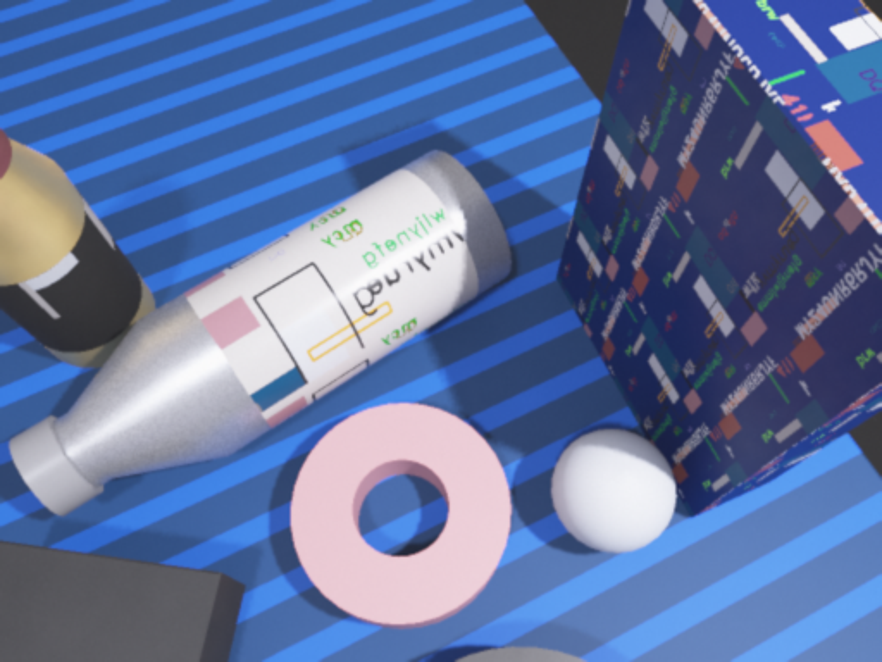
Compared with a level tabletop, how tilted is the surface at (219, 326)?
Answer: 5 deg
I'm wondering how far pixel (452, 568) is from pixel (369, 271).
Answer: 10 centimeters
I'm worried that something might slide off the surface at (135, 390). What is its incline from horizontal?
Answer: 25 deg
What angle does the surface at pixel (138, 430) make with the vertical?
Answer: 46 deg
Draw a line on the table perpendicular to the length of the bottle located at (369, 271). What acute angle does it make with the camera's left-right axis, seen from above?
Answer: 55 deg
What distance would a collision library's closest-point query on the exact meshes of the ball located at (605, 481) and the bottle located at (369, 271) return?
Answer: 6 centimeters
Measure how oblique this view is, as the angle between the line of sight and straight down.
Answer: 25 deg
